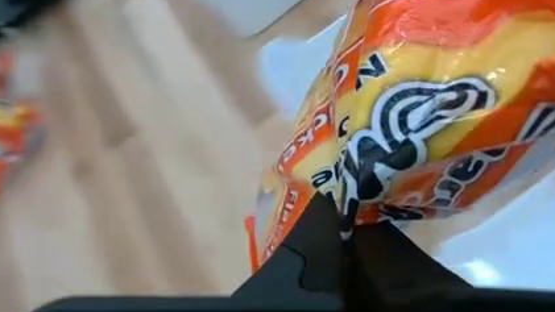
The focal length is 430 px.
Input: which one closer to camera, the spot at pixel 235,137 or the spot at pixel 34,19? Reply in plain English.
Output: Between the spot at pixel 235,137 and the spot at pixel 34,19, the one that comes first in depth is the spot at pixel 235,137.
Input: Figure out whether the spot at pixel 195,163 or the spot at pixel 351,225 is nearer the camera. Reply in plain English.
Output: Measured from the camera, the closer of the spot at pixel 351,225 and the spot at pixel 195,163 is the spot at pixel 351,225.
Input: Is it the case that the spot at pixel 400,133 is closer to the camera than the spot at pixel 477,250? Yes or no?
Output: yes
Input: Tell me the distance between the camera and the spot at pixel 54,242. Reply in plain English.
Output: The camera is separated from the spot at pixel 54,242 by 16.5 inches.
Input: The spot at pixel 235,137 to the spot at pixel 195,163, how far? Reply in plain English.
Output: As the crow flies, the spot at pixel 235,137 to the spot at pixel 195,163 is 1.8 inches.
